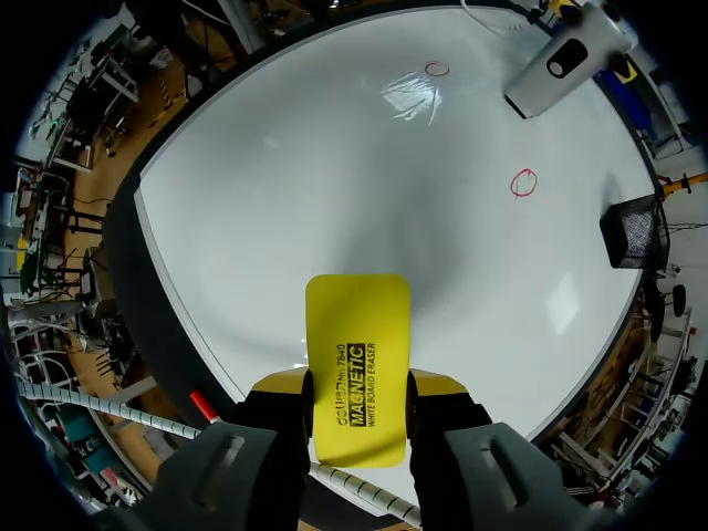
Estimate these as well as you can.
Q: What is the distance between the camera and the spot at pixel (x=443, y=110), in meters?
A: It's about 0.180 meters away.
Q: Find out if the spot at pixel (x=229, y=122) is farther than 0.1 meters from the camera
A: yes
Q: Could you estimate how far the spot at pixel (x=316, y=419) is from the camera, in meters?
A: 0.088 meters or so.
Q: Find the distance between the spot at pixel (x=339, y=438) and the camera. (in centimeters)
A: Estimated at 8.7 centimeters.
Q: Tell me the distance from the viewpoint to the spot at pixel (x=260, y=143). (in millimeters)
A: Close to 186 millimeters.
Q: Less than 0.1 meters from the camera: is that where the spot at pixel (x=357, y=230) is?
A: no
